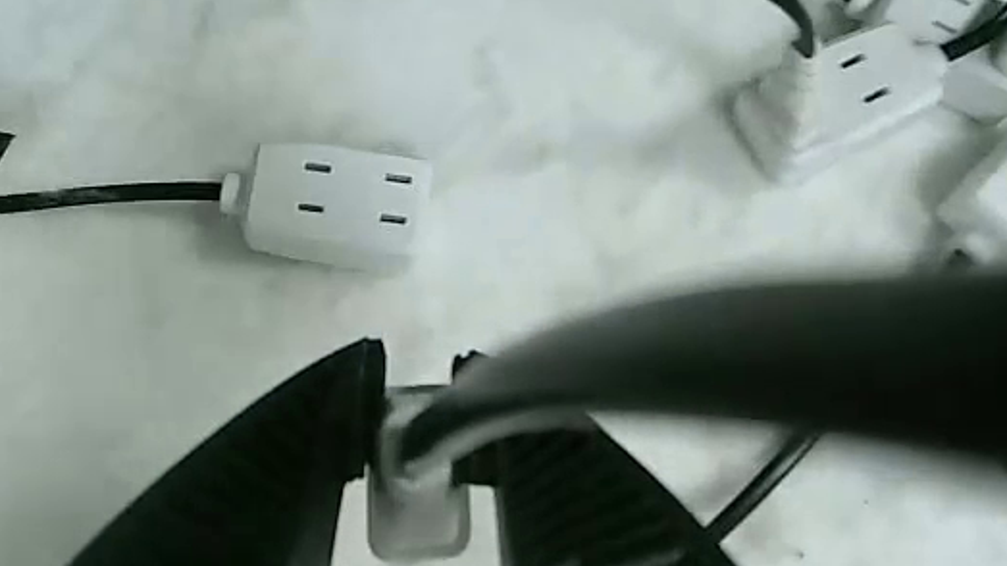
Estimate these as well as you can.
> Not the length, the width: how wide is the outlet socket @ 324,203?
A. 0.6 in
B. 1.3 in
B.
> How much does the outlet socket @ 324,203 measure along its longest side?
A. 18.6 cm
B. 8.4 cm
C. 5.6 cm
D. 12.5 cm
C.
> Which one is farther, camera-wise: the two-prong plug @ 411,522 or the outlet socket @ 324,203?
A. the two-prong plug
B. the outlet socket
B.
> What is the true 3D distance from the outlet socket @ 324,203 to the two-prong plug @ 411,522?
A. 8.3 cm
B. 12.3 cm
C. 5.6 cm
B.
